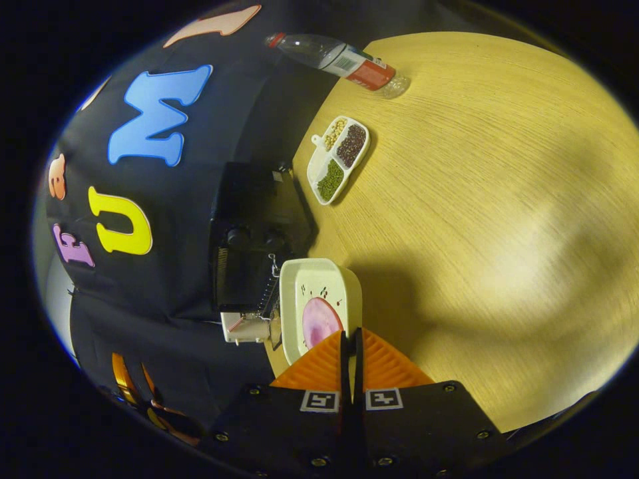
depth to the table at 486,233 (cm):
12.7
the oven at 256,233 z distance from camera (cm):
34.1
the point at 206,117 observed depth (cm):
38.6
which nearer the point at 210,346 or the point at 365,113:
point at 365,113
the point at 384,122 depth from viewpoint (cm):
24.2
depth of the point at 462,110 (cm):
13.7
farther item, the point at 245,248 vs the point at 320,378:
point at 245,248
